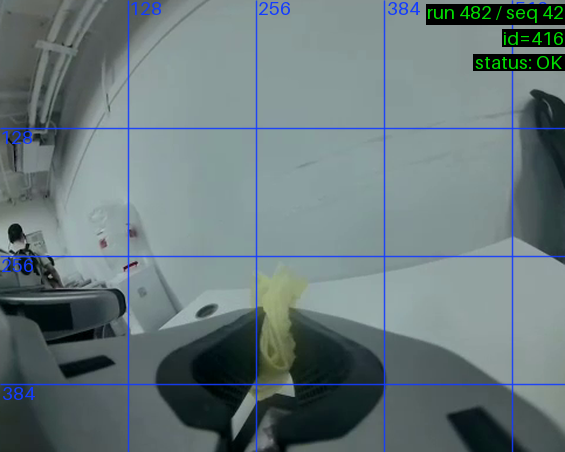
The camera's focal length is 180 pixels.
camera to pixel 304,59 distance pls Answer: 48.2 cm.
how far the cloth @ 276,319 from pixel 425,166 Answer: 63.7 cm.
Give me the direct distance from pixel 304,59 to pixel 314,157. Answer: 37.1 cm.
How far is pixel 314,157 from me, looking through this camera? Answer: 57.3 cm.
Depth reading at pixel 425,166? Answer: 46.2 cm.
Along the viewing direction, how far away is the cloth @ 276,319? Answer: 9.7 cm.
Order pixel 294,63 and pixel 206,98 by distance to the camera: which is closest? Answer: Pixel 294,63.
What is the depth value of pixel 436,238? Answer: 50.3 cm.
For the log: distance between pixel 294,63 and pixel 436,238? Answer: 79.9 cm.
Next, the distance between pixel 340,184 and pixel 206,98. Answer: 67.4 cm.
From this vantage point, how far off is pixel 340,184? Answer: 56.7 cm.
